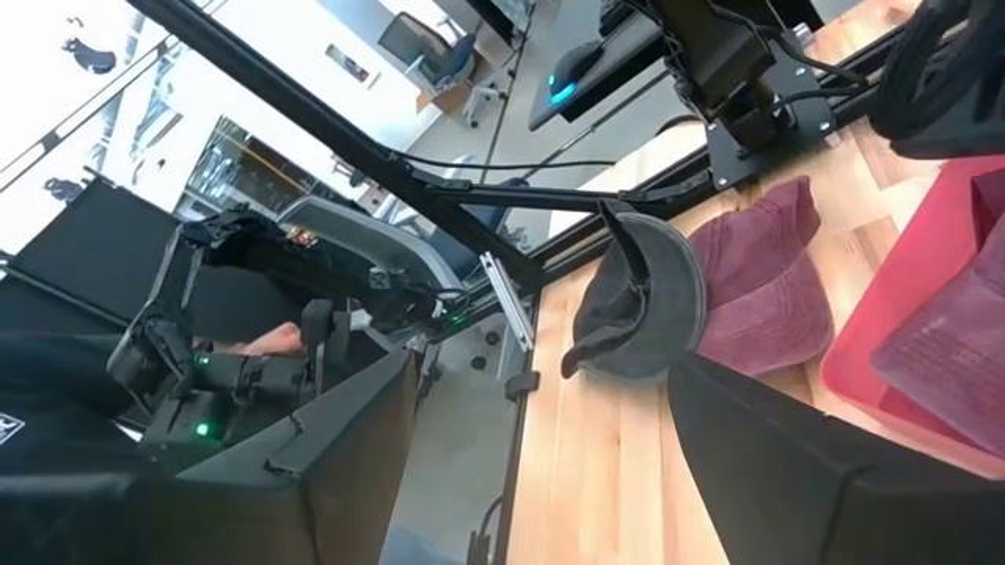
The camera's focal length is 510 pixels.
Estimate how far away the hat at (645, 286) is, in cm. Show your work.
True span: about 15.7 cm
Edges: (623, 378), (662, 221)
Span in pixels = sqrt((662 - 623)^2 + (378 - 221)^2) = 162 px
Distance from the camera = focal length * true span / span in pixels = 510 * 15.7 / 162 = 49.4 cm
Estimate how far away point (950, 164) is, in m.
0.34
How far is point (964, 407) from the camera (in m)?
0.27
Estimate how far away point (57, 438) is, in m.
0.56
